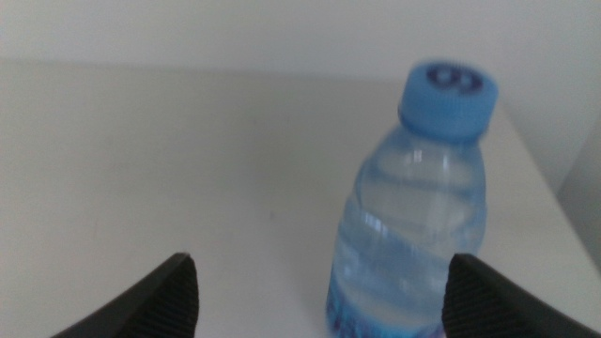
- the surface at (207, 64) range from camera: 48.4 cm
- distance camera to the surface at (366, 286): 19.2 cm
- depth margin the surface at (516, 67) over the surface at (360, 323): 27.2 cm
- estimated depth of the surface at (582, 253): 31.0 cm
